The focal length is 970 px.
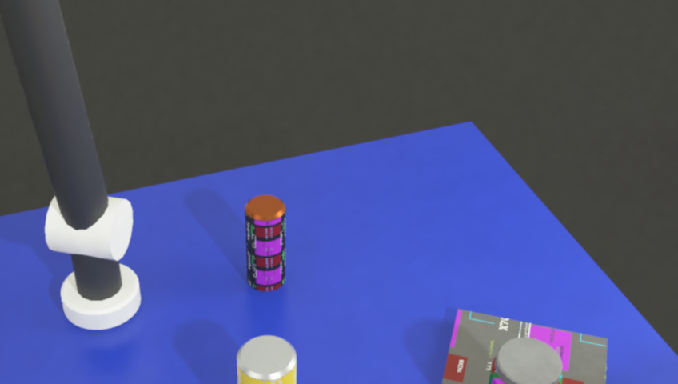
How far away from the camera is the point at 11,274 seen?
4.388ft

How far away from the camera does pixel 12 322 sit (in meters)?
1.27

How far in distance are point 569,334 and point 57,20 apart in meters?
0.74

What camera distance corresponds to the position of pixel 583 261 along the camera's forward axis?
1.40 meters

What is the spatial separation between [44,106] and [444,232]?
2.117 ft

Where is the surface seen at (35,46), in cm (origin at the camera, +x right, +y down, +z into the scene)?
(-30.3, -14.6, 96.8)

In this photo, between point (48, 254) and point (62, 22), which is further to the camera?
point (48, 254)

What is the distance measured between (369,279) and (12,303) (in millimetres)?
485

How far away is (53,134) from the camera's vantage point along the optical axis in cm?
105.7

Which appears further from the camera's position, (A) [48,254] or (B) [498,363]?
(A) [48,254]

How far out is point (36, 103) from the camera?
1026 millimetres

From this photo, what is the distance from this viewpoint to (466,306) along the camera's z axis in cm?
132.1

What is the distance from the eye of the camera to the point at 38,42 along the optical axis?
0.97 meters

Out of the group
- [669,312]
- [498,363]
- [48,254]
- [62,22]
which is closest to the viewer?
[62,22]

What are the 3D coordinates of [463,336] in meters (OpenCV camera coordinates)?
(0.160, 0.186, 1.248)

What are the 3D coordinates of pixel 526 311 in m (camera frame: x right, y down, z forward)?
(0.255, 0.163, 1.316)

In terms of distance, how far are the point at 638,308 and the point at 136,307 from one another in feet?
5.67

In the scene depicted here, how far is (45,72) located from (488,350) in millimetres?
635

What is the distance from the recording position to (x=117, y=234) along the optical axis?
1194 millimetres

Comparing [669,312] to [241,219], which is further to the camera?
[669,312]

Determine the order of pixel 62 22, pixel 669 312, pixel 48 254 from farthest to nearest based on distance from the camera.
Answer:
pixel 669 312 > pixel 48 254 > pixel 62 22

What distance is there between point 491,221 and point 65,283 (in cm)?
62.6

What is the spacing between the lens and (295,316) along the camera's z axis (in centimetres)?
129.4
